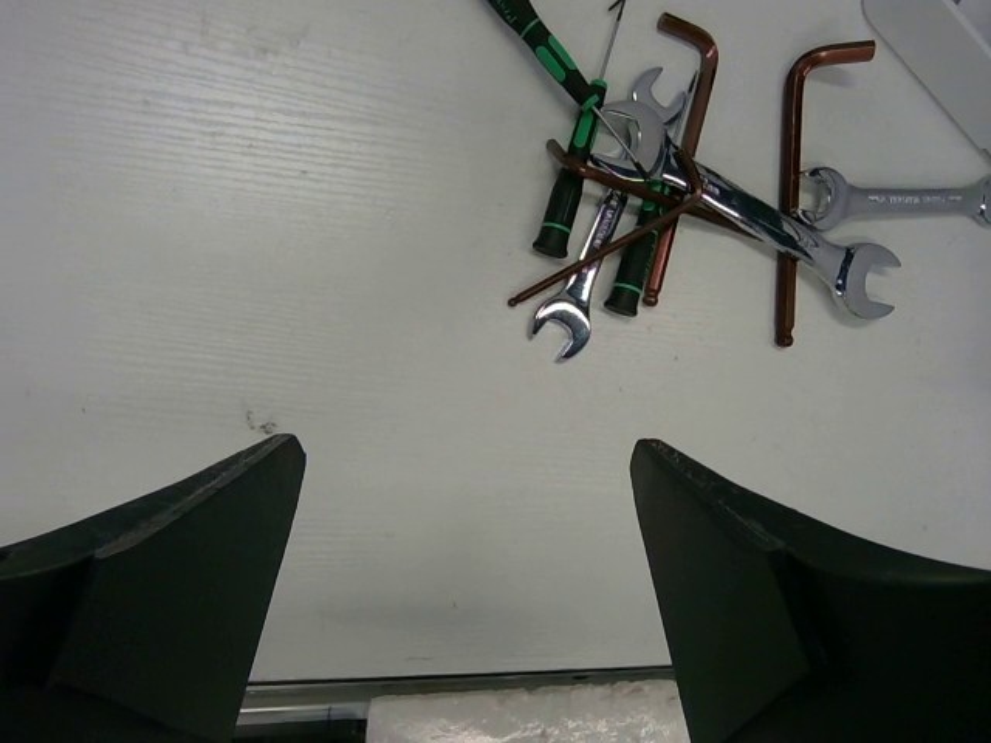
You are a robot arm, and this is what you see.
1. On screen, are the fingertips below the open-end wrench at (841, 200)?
yes
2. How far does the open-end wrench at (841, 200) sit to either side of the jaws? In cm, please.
right: 21.9 centimeters
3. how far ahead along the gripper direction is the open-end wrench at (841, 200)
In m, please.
0.237 meters
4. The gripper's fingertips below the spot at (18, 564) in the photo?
no
